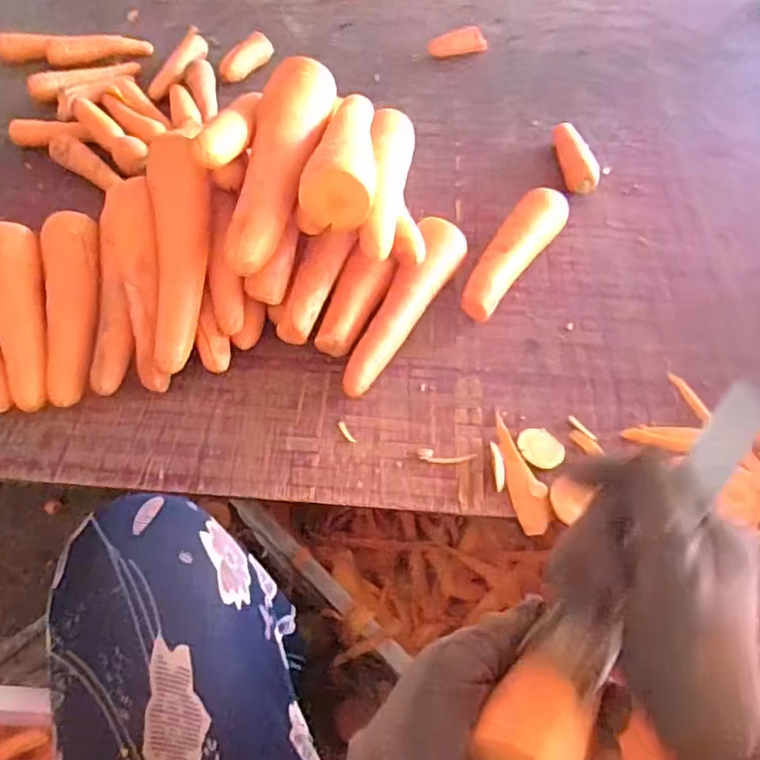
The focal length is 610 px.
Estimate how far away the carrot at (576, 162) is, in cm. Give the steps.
Edge pixels: (564, 122), (588, 194)
Real size ≈ 8.7 cm
Apparent size = √((588 - 564)² + (194 - 122)²) = 76 px
Depth = focal length × real size / apparent size = 610 × 8.7 / 76 = 69.8 cm
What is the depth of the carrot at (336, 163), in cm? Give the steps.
Edge pixels: (348, 95), (348, 231)
Real size ≈ 11.7 cm
Apparent size = 231 - 95 = 136 px
Depth = focal length × real size / apparent size = 610 × 11.7 / 136 = 52.5 cm
